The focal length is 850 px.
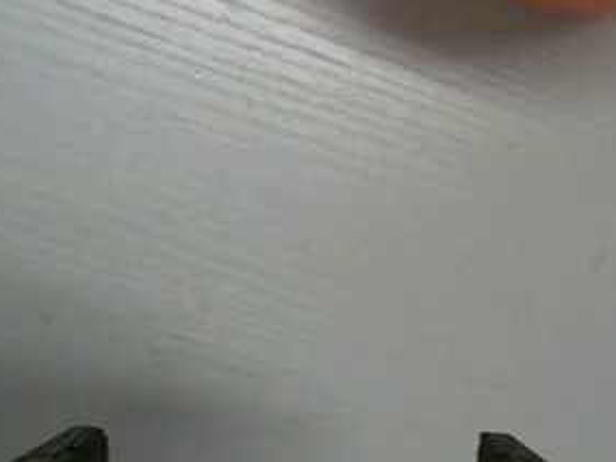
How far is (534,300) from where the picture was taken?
27.2cm

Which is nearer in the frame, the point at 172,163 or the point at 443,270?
the point at 172,163

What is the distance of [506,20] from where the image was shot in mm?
259

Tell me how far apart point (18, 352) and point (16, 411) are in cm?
1.7

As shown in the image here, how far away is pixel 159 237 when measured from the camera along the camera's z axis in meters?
0.241

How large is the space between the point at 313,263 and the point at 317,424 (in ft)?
0.165

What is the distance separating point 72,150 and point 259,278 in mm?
62

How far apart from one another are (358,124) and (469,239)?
0.050 metres

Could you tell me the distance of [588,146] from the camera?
27.0 centimetres

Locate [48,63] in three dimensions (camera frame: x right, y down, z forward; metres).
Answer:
(-0.067, -0.043, 0.230)

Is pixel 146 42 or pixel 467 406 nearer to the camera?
pixel 146 42

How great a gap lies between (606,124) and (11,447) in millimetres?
204

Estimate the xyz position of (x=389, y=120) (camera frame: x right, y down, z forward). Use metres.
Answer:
(0.024, -0.031, 0.254)

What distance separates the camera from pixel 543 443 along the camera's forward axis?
0.917 ft

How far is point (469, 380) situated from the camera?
0.270 m

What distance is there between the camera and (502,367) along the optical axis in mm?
272

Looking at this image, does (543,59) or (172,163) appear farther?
(543,59)

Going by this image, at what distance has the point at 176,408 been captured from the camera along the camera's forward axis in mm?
248

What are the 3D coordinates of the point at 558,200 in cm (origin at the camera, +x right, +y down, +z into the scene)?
(7.9, -0.9, 27.0)

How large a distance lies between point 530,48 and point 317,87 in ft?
0.218

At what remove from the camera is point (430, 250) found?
0.261 metres
